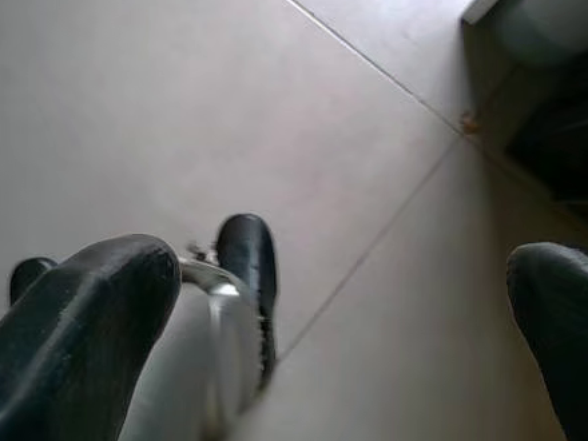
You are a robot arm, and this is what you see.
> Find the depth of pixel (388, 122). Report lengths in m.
0.649 m, roughly.
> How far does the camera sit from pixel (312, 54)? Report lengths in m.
It's 0.643 m away.
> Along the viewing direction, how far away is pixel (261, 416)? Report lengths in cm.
68.1 cm, roughly.
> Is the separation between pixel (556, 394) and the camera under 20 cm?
yes
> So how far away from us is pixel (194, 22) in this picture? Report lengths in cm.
Somewhere near 64.3 cm.
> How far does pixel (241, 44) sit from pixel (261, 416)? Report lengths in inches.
It's about 18.0 in.
